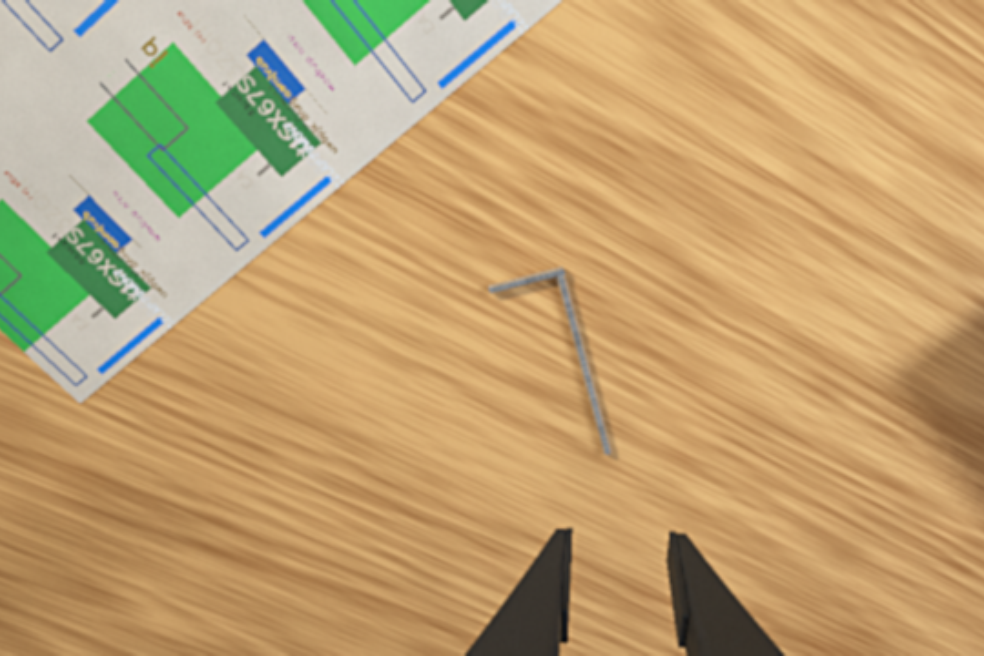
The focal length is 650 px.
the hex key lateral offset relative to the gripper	Left: 0.6 inches
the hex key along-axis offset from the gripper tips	4.5 inches
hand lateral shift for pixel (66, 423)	Left: 8.7 inches
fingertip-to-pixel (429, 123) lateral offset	Left: 2.7 inches
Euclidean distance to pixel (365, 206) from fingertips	6.4 inches
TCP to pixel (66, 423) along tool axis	3.9 inches
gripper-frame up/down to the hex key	Up: 0.1 inches
